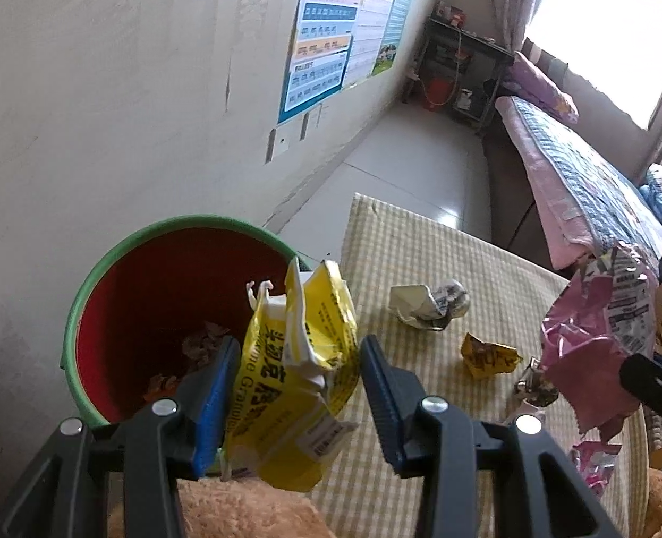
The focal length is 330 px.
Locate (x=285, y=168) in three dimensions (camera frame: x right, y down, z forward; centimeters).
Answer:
(-12.2, -27.3, 85.0)

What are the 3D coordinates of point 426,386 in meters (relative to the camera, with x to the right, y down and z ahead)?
(0.093, 0.112, 0.291)

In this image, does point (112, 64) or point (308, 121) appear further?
point (308, 121)

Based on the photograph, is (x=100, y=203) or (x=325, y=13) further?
(x=325, y=13)

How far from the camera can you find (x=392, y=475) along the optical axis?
0.749 feet

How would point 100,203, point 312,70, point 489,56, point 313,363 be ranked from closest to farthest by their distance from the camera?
point 313,363 → point 100,203 → point 312,70 → point 489,56

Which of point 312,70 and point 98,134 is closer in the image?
point 98,134

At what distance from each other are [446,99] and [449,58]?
0.36 meters

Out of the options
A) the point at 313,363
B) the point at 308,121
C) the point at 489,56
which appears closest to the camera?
the point at 313,363

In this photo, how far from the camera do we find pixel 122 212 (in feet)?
1.20

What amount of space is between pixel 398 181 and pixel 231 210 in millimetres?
933

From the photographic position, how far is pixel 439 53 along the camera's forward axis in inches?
81.34

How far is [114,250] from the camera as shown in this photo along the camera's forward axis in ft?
0.89

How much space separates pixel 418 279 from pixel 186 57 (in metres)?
0.41

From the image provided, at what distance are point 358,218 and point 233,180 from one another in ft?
1.05

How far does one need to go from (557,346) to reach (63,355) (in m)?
0.34

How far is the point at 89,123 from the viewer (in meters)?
0.25

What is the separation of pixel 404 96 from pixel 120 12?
2395 millimetres

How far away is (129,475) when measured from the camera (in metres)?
0.05

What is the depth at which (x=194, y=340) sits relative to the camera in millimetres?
386

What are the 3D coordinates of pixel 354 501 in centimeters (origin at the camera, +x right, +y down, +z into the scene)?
(2.3, 18.0, 20.7)

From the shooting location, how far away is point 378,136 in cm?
166.7

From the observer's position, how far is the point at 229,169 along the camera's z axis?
1.910 ft
